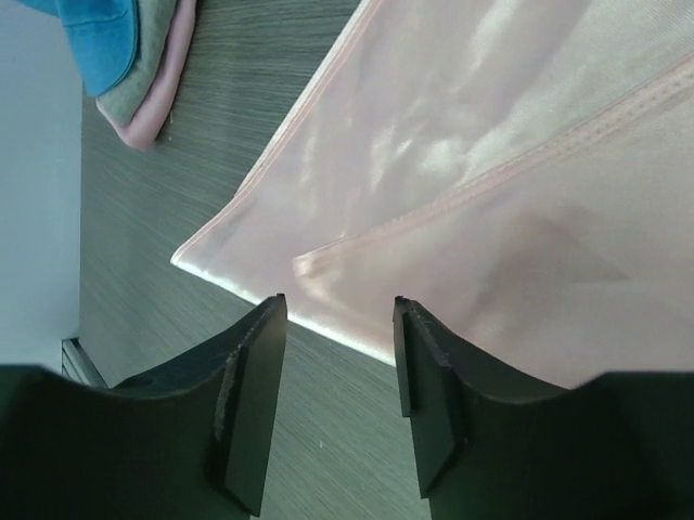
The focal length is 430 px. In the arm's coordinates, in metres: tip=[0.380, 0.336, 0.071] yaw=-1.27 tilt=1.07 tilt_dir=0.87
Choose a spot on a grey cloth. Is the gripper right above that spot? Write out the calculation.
Grey cloth: pixel (124, 98)
Going straight down, the gripper lands at: (424, 297)
Gap right in the picture ≈ -0.252 m
Gap up in the picture ≈ 0.135 m
Picture right, in the arm's axes = (cos(yaw), sin(yaw)) = (cos(-1.27), sin(-1.27)) = (0.296, -0.955)
Picture up, in the arm's axes = (-sin(yaw), cos(yaw)) = (0.955, 0.296)
Move = gap right × picture right + gap up × picture up = -0.252 × (0.296, -0.955) + 0.135 × (0.955, 0.296) = (0.054, 0.281) m
Goal = tip + move = (0.380, 0.336) + (0.054, 0.281) = (0.434, 0.617) m
Distance to move = √(0.054² + 0.281²) = 0.286 m
Lined up (within 0.02 m)? 0.286 ≥ 0.02, so no
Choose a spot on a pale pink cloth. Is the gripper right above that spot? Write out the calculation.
Pale pink cloth: pixel (138, 134)
Going straight down, the gripper lands at: (424, 297)
Gap right in the picture ≈ -0.262 m
Gap up in the picture ≈ 0.111 m
Picture right, in the arm's axes = (cos(yaw), sin(yaw)) = (cos(-1.27), sin(-1.27)) = (0.296, -0.955)
Picture up, in the arm's axes = (-sin(yaw), cos(yaw)) = (0.955, 0.296)
Move = gap right × picture right + gap up × picture up = -0.262 × (0.296, -0.955) + 0.111 × (0.955, 0.296) = (0.028, 0.283) m
Goal = tip + move = (0.380, 0.336) + (0.028, 0.283) = (0.408, 0.619) m
Distance to move = √(0.028² + 0.283²) = 0.284 m
Lined up (within 0.02 m)? 0.284 ≥ 0.02, so no
